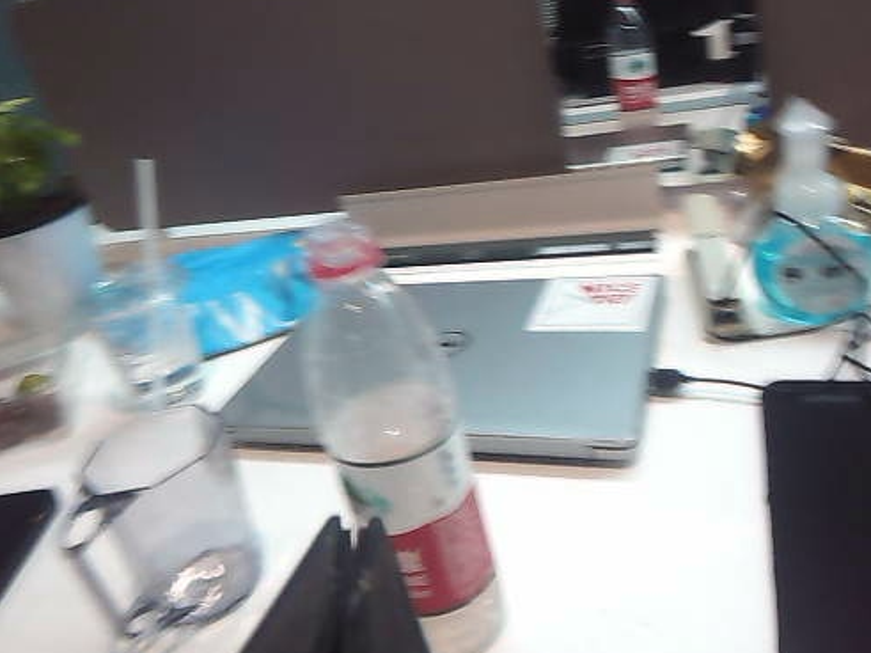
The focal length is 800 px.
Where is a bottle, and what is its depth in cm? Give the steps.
Position in the image: (376, 373)
Opposite edges: (334, 459), (459, 425)
Span in the image = √((459 - 334)² + (459 - 425)²) = 130 px
True span ≈ 5.9 cm
Depth = focal length × true span / span in the image = 800 × 5.9 / 130 = 36.3 cm
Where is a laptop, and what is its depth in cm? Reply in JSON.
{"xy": [550, 355], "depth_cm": 59.6}
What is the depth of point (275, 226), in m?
1.024
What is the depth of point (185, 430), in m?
0.475
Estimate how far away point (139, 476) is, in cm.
44.2
